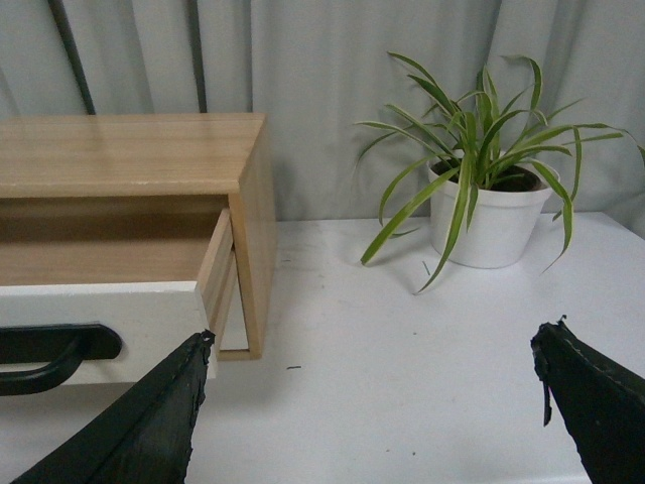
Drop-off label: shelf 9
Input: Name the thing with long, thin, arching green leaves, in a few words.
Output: A potted plant.
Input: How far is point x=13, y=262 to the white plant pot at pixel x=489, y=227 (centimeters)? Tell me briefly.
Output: About 54.0 cm apart.
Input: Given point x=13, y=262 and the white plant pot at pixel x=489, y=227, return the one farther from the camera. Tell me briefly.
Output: The white plant pot at pixel x=489, y=227 is the farther one.
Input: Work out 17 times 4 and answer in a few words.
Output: It's 68.
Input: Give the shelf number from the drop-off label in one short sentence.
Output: The drop-off label says shelf 9.
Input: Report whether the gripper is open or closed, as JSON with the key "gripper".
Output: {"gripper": "open"}
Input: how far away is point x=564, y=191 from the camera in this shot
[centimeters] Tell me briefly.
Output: The camera is 41.1 cm from point x=564, y=191.
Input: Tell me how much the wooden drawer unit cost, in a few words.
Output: Can't tell from the photo.
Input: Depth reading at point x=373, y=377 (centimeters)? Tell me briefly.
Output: It's roughly 41.8 cm from the lens.
